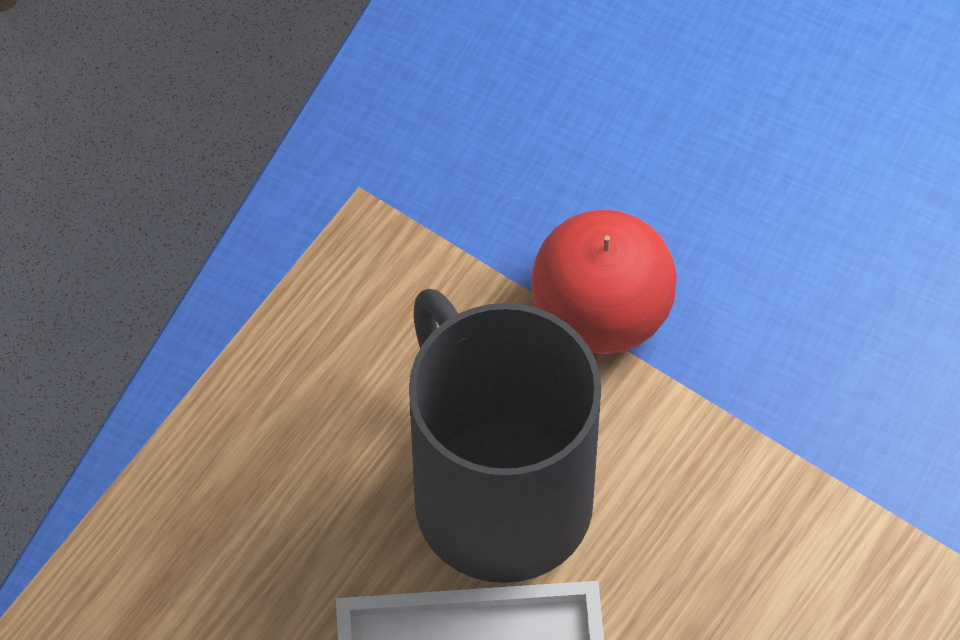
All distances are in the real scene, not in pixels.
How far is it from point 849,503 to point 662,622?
105 millimetres

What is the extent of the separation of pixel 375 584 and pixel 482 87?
0.880 ft

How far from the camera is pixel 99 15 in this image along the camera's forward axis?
2491 mm

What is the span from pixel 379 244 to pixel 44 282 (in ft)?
3.074

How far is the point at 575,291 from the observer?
141.0 centimetres

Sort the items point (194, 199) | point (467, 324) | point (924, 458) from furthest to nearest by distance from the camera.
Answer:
1. point (194, 199)
2. point (924, 458)
3. point (467, 324)

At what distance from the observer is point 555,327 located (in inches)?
52.66

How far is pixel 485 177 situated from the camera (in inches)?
59.12

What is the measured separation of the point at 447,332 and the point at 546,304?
0.097 metres

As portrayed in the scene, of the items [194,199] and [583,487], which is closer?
[583,487]

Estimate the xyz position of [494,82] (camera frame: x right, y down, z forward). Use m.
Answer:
(0.007, -0.117, 1.527)

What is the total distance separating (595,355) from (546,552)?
0.380 ft

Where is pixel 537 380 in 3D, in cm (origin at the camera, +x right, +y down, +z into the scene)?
(2.6, 2.7, 139.1)

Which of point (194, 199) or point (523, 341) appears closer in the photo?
point (523, 341)

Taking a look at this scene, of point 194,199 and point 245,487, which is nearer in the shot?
point 245,487

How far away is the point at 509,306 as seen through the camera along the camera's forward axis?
4.390 feet

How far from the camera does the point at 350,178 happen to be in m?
1.502

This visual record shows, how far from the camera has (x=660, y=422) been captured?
56.68 inches

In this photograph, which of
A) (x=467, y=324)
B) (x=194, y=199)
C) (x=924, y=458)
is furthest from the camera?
(x=194, y=199)

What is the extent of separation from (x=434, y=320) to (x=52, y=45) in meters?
1.148

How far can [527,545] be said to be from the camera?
1369 mm

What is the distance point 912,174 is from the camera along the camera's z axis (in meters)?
1.502

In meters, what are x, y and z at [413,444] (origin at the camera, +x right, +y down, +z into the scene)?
(-0.029, 0.054, 1.346)
